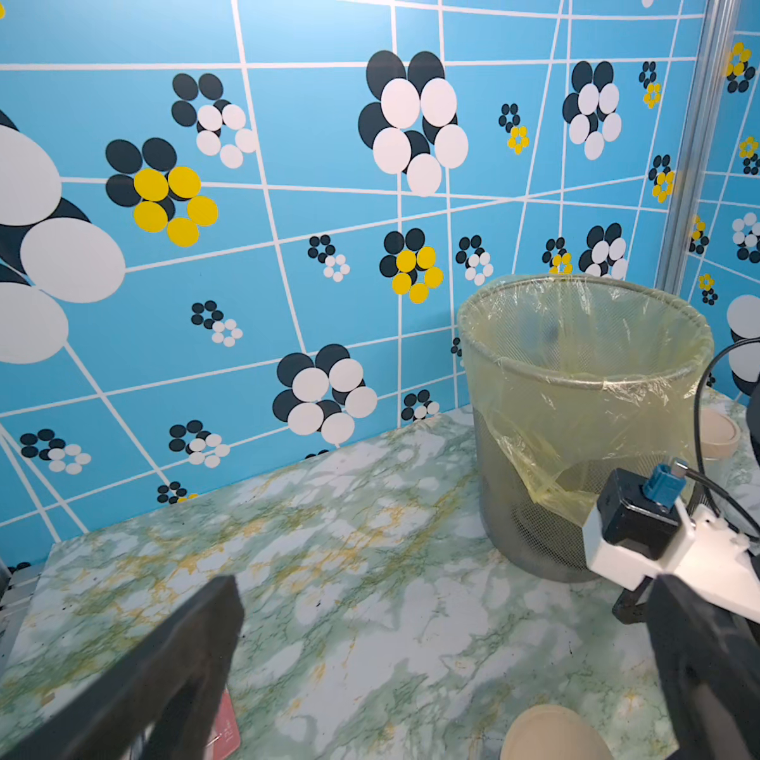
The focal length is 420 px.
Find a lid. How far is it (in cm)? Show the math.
Pixel: (548, 732)
Endpoints: (507, 732), (597, 732)
Span in pixels = 597 - 507 = 90 px
Actual span: about 6.4 cm
Depth = focal length * actual span / span in pixels = 420 * 6.4 / 90 = 29.9 cm
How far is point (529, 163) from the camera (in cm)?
68.8
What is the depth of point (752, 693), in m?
0.064
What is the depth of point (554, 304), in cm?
59.3
